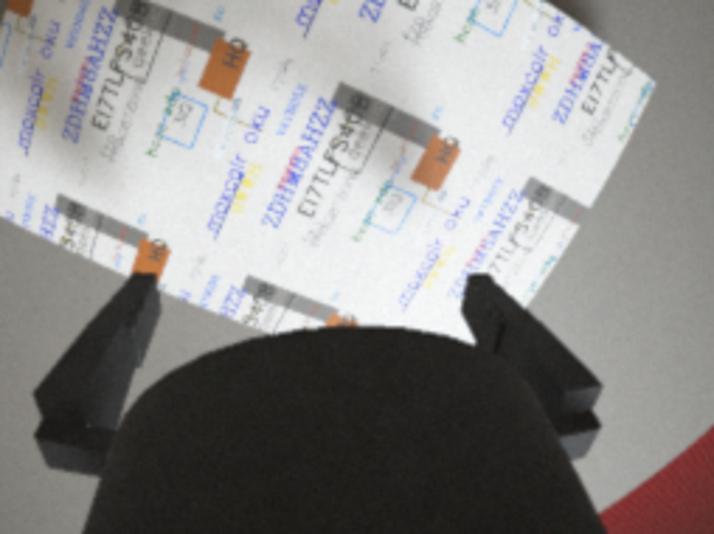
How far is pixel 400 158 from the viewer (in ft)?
0.53

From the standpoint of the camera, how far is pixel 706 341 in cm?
28.2

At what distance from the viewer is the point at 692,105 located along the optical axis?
0.644 feet

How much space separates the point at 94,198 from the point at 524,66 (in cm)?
15.6

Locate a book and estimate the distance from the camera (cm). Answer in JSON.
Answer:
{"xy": [285, 94], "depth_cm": 14.6}

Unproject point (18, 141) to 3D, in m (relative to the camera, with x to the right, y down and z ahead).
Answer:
(-0.120, -0.040, 0.142)

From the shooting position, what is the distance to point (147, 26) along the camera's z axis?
0.13m

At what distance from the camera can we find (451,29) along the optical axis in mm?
141

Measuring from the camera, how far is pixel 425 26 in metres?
0.14

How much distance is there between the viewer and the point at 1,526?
33.6cm

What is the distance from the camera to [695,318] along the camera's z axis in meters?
0.27

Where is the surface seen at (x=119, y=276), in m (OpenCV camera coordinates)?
(-0.107, 0.007, 0.208)
